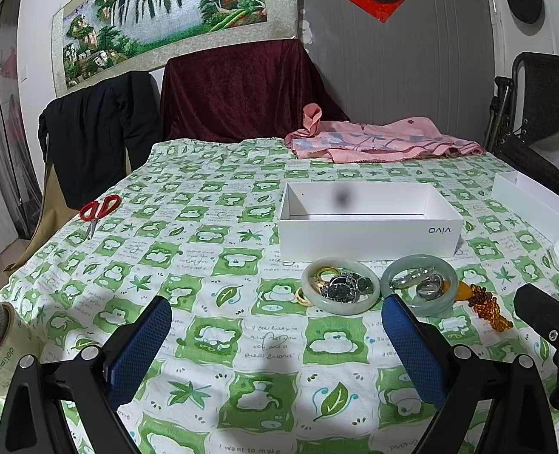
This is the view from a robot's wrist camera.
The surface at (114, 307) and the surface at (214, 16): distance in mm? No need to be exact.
913
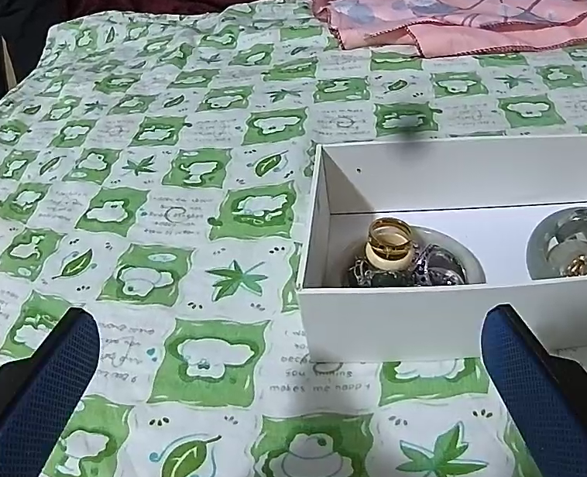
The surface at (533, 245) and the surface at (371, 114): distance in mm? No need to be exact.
168
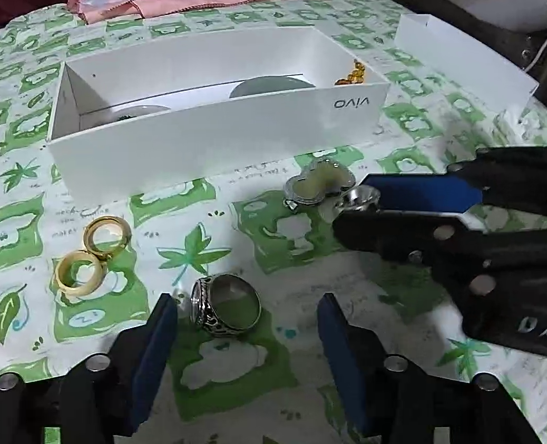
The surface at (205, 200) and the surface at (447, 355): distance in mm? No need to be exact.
136
